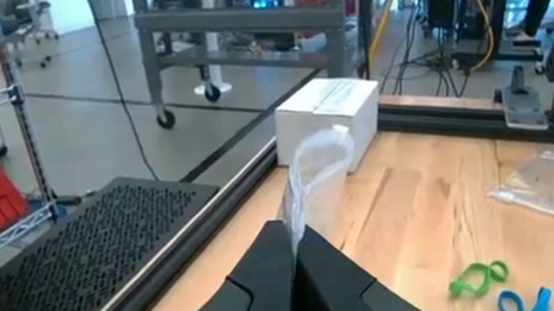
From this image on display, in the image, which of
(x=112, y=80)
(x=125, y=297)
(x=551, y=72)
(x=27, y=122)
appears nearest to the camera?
(x=125, y=297)

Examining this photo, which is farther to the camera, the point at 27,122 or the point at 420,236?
the point at 27,122

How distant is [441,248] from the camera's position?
440 mm

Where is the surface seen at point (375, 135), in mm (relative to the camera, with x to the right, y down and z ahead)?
(147, -30, 704)

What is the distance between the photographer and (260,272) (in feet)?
0.254

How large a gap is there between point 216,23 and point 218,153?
2.395 feet

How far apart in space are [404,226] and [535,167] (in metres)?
0.217

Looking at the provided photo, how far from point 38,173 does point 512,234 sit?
1115mm

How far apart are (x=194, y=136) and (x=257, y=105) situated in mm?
607

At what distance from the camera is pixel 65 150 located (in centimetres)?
267.7

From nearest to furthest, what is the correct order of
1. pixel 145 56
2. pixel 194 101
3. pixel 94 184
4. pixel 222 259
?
pixel 222 259
pixel 94 184
pixel 145 56
pixel 194 101

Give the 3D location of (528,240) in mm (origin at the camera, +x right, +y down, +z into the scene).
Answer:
(238, 81, 444)

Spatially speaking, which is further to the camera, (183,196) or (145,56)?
(145,56)

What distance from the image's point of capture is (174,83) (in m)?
3.781

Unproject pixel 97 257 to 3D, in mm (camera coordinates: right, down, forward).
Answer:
(-287, 162, 702)

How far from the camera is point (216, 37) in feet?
11.058

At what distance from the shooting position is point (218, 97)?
11.045 feet

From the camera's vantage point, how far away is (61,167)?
2.453 metres

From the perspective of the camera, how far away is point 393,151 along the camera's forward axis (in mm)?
646

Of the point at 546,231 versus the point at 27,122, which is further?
the point at 27,122

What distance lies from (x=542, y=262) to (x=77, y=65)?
4959mm

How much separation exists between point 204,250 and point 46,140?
109.92 inches

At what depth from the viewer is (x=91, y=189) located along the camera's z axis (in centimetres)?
217.4
